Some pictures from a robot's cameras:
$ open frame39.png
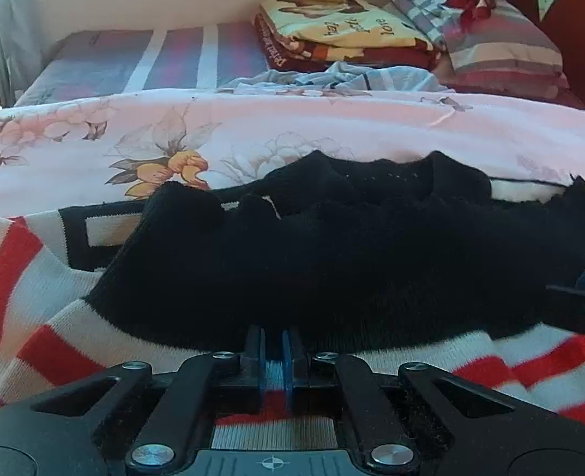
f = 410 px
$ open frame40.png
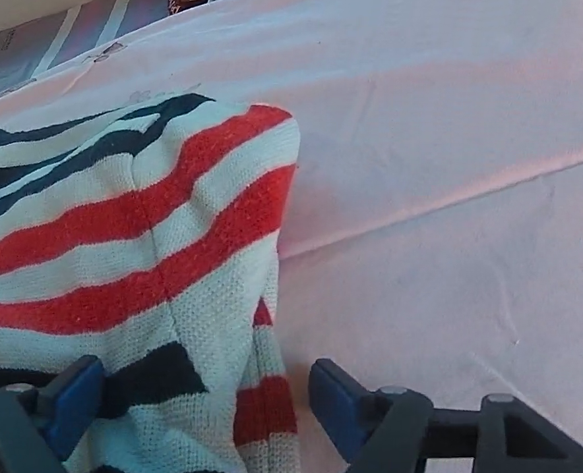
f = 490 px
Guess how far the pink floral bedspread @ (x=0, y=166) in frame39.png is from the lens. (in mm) 262 mm
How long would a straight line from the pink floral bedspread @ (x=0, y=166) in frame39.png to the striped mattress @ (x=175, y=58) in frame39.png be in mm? 1057 mm
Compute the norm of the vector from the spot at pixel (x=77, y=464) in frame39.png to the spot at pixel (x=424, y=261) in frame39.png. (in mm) 182 mm
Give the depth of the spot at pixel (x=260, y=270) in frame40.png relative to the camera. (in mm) 151 mm
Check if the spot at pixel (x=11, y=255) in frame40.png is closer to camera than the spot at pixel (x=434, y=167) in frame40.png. yes
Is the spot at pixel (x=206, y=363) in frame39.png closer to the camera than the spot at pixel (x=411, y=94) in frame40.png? yes
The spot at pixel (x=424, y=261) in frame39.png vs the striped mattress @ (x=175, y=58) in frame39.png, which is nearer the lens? the spot at pixel (x=424, y=261) in frame39.png
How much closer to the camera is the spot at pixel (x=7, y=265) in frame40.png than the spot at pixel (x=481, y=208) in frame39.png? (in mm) 73 mm
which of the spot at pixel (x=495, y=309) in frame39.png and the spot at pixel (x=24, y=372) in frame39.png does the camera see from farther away the spot at pixel (x=495, y=309) in frame39.png
